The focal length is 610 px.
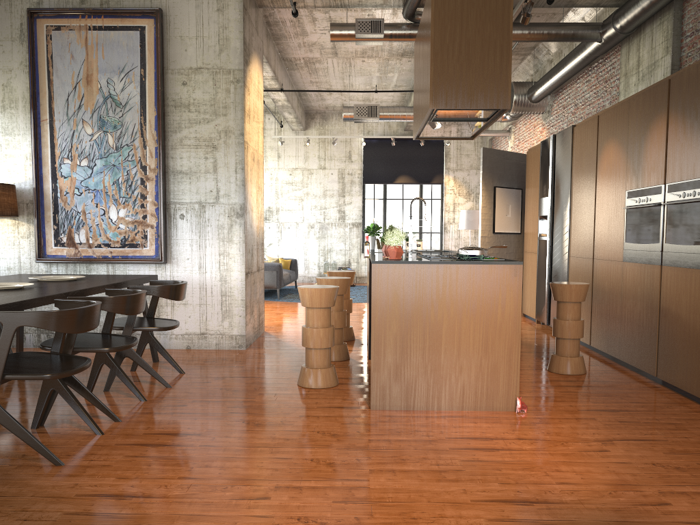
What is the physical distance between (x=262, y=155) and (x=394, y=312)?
4.77 meters

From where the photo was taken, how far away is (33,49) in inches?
293

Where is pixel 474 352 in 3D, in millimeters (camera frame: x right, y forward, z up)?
(1041, 5056, -587)

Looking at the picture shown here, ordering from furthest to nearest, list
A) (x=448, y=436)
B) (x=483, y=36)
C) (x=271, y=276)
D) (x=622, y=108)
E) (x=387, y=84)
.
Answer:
(x=387, y=84) → (x=271, y=276) → (x=622, y=108) → (x=483, y=36) → (x=448, y=436)

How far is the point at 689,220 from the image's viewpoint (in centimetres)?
547

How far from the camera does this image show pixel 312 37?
460 inches

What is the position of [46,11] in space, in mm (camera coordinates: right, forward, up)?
(-3703, 7383, 3291)

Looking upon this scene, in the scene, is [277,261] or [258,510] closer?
[258,510]

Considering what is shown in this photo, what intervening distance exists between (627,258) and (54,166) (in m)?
6.94

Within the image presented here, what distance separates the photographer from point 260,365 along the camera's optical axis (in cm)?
683

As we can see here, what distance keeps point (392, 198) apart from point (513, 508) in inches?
628

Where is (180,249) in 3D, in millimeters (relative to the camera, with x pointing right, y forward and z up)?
(-2153, 7681, 417)

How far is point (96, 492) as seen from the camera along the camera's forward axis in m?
3.44

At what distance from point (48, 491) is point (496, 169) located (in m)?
9.88

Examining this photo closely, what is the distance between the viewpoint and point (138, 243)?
300 inches

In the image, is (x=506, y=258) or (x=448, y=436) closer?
(x=448, y=436)

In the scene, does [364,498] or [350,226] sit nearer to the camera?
[364,498]

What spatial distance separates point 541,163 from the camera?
32.7ft

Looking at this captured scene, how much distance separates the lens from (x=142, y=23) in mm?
7423

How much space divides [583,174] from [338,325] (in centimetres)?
393

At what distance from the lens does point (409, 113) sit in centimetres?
1426

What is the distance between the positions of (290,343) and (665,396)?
4.56 m

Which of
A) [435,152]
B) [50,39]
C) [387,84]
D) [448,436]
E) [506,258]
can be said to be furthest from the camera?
[435,152]
